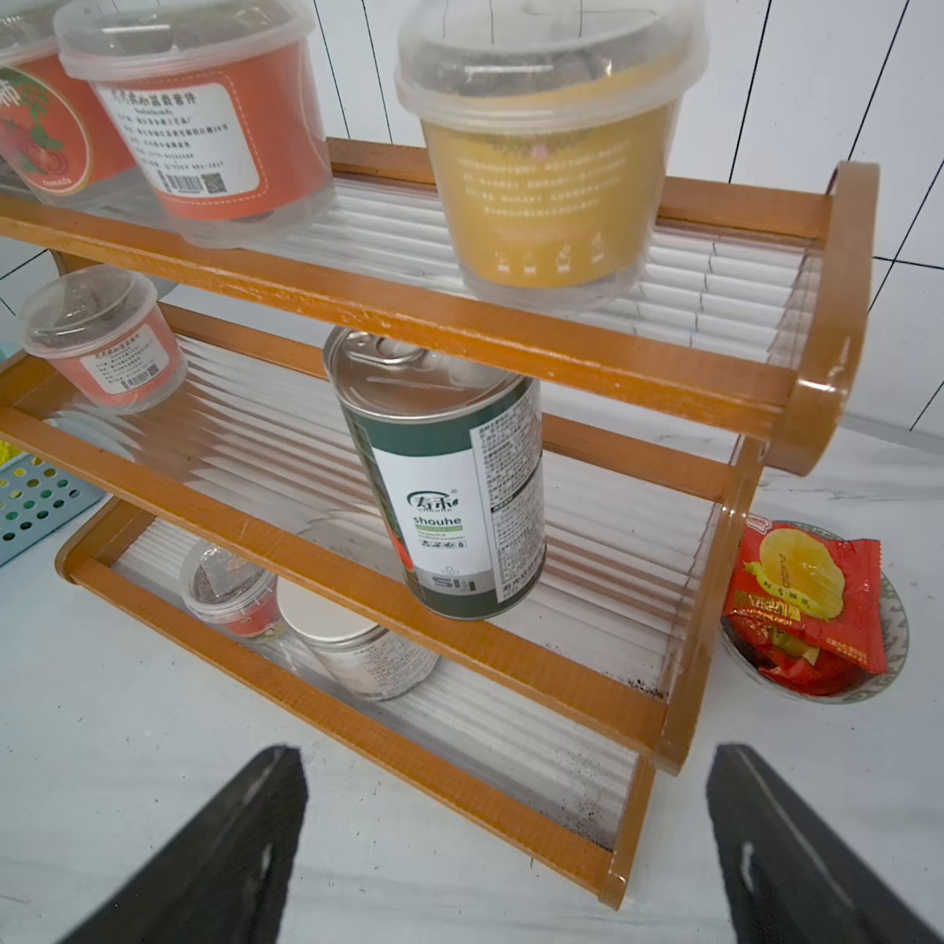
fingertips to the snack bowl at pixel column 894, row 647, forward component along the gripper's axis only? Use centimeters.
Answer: 18.9 cm
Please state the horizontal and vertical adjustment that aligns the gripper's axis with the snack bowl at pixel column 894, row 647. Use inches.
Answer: right 9.5 in / down 5.9 in
